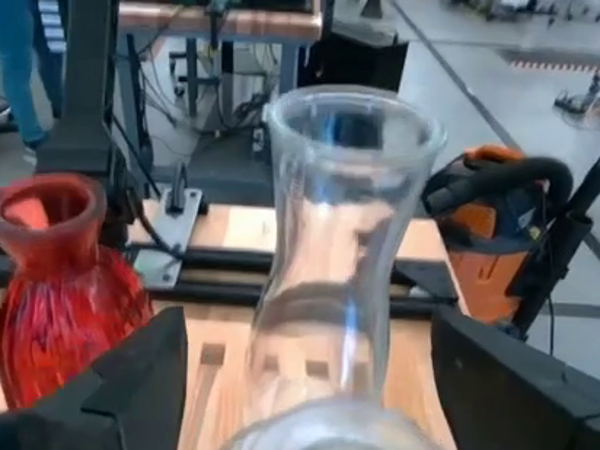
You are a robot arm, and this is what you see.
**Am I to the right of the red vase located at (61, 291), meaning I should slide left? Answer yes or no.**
Yes.

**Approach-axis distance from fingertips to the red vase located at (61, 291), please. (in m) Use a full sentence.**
For the fingertips to be even with the red vase located at (61, 291), the arm must advance 0.045 m.

